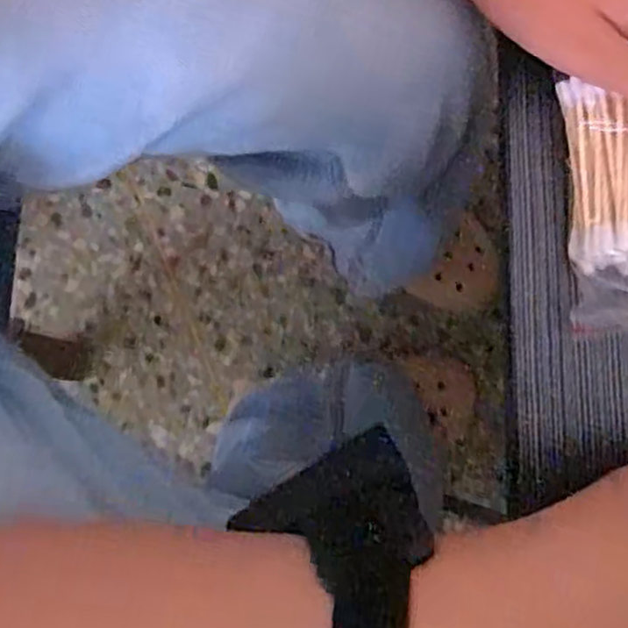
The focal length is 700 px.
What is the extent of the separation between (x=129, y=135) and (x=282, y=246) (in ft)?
1.475

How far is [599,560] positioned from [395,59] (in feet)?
0.613

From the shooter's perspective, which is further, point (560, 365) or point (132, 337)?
point (132, 337)

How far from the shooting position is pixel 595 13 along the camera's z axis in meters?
0.215

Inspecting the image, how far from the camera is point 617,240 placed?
9.35 inches

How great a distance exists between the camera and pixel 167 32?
0.274 metres

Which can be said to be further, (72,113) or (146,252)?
(146,252)

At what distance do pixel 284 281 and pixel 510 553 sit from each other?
542mm

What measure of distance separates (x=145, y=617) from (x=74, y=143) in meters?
0.187

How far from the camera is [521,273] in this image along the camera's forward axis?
0.291m

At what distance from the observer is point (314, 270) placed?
0.743 meters

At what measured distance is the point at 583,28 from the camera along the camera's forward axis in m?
0.218

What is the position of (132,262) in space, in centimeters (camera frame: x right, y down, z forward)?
(-18.6, -5.9, 73.9)

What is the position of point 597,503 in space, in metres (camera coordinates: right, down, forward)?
(0.086, 0.054, 0.223)

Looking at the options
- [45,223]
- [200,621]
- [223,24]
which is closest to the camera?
[200,621]

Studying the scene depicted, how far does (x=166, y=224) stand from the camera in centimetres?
73.9

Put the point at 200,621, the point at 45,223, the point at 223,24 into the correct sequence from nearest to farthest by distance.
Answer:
the point at 200,621, the point at 223,24, the point at 45,223

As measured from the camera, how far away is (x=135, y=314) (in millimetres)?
741

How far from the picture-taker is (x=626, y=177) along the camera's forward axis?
0.235 meters

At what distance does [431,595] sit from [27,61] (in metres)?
0.252

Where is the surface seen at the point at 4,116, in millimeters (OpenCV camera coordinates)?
(-135, -88, 303)

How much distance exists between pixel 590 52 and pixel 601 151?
0.120 ft
